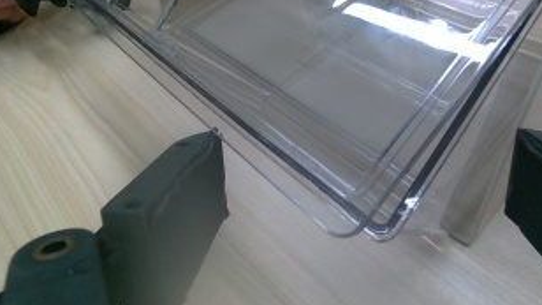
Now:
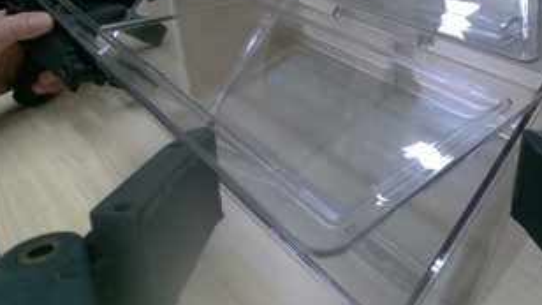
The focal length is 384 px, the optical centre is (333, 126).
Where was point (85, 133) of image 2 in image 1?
[48, 61]
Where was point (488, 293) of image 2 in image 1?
[495, 211]
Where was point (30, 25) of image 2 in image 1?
out of view
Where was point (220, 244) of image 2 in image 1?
hidden
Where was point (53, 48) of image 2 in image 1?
out of view
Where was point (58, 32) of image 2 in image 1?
out of view
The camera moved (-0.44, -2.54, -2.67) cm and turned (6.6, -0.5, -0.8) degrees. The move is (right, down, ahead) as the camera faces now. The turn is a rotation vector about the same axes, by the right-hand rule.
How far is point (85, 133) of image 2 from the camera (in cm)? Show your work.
In image 1: (48, 61)
Lens distortion: small
Without the rotation = (48, 61) rotated by (-6.6, 0.5, 0.8) degrees = (57, 102)
Disparity in y = 102 - 133 = -31 px
Pixels from centre = 102 - 126 = -24 px
Depth = (focal length * move down - pixels from centre * move ahead) / disparity = (384 * (-2.54) - (-24) * (-2.67)) / (-31) = (-975.36 - 64.08) / (-31) = -1039.44 / (-31) = 33.5 cm
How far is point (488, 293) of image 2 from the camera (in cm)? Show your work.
In image 1: (495, 211)
Lens distortion: small
Without the rotation = (495, 211) rotated by (-6.6, 0.5, 0.8) degrees = (503, 262)
Disparity in y = 262 - 293 = -31 px
Pixels from centre = 262 - 126 = 136 px
Depth = (focal length * move down - pixels from centre * move ahead) / disparity = (384 * (-2.54) - 136 * (-2.67)) / (-31) = (-975.36 - (-363.12)) / (-31) = -612.24 / (-31) = 19.7 cm
